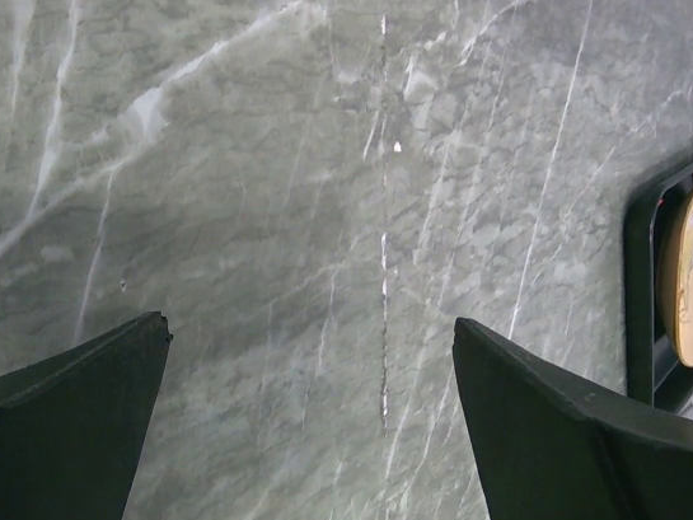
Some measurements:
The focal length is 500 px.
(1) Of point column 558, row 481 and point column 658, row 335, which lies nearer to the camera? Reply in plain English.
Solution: Pretty sure it's point column 558, row 481.
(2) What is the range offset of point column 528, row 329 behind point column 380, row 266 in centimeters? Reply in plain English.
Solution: 9.6 cm, approximately.
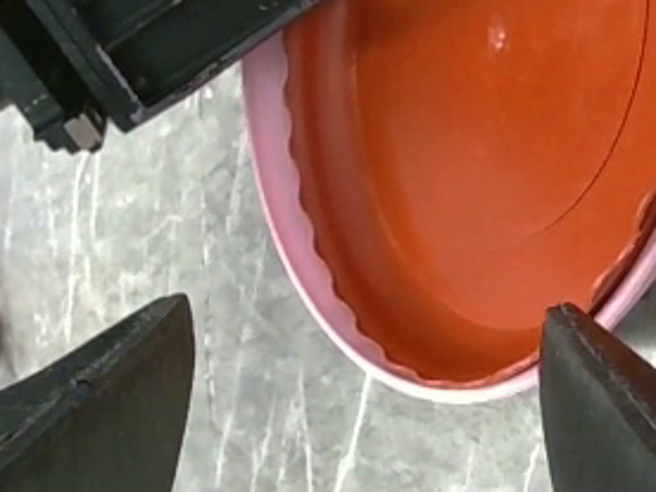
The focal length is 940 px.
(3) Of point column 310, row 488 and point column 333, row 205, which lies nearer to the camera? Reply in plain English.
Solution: Pretty sure it's point column 333, row 205.
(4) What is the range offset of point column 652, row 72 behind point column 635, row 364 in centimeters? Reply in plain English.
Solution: 8.6 cm, approximately.
